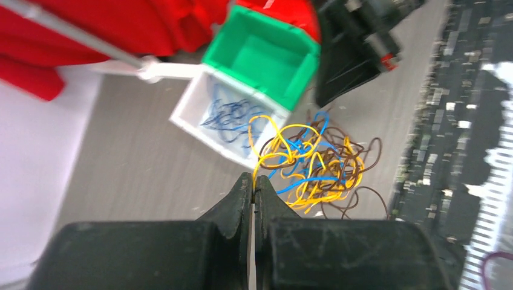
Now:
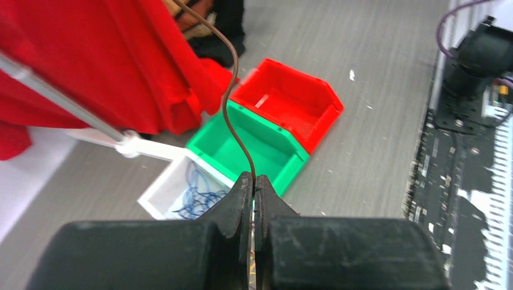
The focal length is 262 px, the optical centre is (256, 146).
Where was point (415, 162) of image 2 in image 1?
[439, 42]
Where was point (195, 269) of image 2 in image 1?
on the gripper
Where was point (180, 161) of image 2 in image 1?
[199, 77]
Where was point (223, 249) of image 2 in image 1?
on the gripper
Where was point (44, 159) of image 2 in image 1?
[80, 96]
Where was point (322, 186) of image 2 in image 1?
hidden
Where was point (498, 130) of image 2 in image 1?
out of view
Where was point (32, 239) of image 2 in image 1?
[95, 163]
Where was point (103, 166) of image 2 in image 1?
[132, 94]
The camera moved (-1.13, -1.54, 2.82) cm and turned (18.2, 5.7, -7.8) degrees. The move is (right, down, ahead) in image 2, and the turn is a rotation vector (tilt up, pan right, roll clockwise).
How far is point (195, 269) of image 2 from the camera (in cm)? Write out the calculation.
Same point in image 1: it moves with the camera, so can't triangulate
Estimated depth ≈ 3.3 cm
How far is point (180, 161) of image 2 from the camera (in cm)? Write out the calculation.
Same point in image 1: (199, 77)
Lens distortion: small
Corrected for the turn = (199, 77) rotated by (-18.2, -5.7, 7.8) degrees = (178, 152)
Disparity in y = 152 - 161 = -9 px, too small to triangulate
Estimated depth ≈ 45.7 cm
